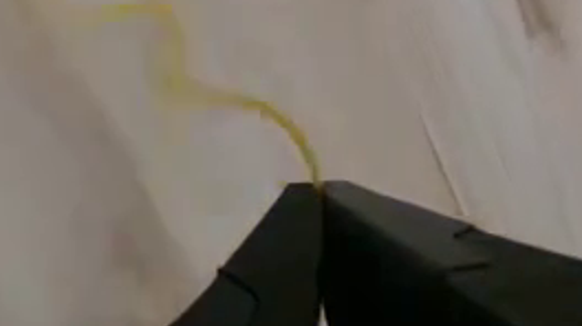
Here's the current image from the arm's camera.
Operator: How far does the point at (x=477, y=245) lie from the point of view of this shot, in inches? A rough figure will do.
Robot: 3
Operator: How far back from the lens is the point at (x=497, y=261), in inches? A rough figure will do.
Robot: 3
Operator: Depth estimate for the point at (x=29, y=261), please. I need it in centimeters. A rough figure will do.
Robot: 19
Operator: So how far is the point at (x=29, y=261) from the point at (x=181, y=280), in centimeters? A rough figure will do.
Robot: 5
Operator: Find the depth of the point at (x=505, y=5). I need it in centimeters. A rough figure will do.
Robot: 25
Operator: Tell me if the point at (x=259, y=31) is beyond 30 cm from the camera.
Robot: no
